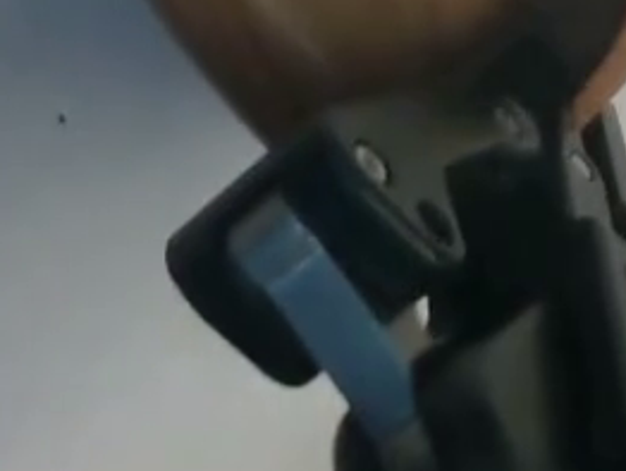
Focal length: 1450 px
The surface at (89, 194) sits 12.2 inches from the camera.
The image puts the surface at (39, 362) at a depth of 13.5 inches.
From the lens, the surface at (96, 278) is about 12.9 inches away.
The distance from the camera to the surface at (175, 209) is 12.7 inches.
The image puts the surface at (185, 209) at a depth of 12.7 inches.
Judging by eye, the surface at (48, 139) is 11.6 inches from the camera.
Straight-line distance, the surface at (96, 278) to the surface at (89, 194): 1.0 inches.
